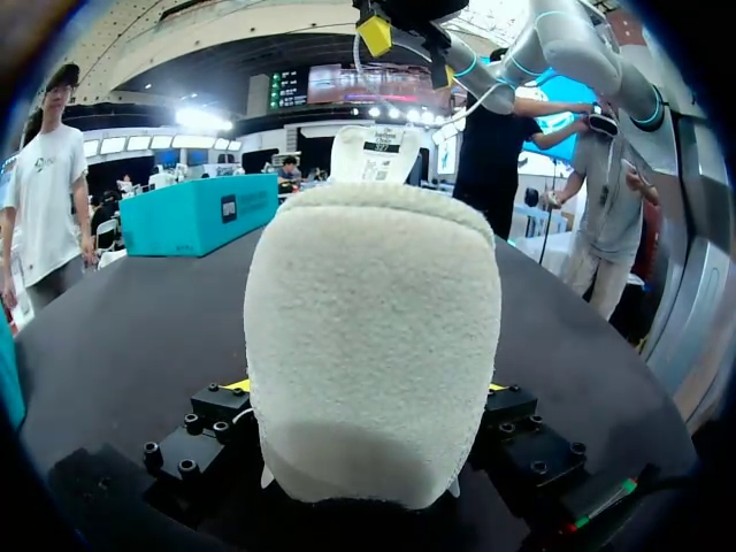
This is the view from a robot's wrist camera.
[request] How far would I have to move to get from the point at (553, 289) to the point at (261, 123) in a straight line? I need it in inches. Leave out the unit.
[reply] 259.7
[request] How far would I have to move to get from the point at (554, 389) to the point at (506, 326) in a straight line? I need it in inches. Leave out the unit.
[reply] 3.6
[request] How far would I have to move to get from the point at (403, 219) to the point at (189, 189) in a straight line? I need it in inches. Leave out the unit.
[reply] 16.9
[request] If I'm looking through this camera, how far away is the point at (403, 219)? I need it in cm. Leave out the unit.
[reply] 4.5
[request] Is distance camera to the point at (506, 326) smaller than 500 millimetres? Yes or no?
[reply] yes
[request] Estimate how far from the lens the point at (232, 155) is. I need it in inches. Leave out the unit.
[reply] 203.1
